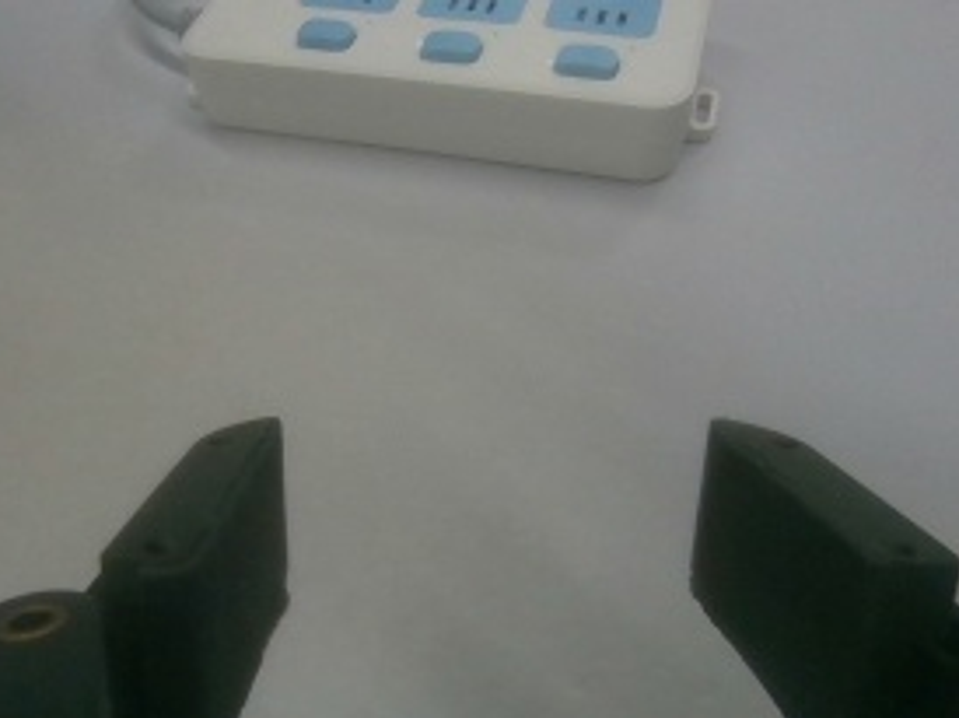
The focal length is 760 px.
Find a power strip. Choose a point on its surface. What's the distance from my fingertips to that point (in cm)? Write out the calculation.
Where the fingertips would meet: pixel (485, 464), depth: about 11.2 cm
Power strip: pixel (537, 82), depth: about 22.5 cm
Forward = object depth - fingertip depth = 22.5 - 11.2 = 11.3 cm
Right of the fingertips: about 2.4 cm
Down from the fingertips: about -10.6 cm
Total distance = sqrt(forward^2 + right^2 + down^2) = sqrt(11.3^2 + 2.4^2 + (-10.6)^2) = 15.7 cm
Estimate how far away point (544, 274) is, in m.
0.223
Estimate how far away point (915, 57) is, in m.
0.263
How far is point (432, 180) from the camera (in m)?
0.247
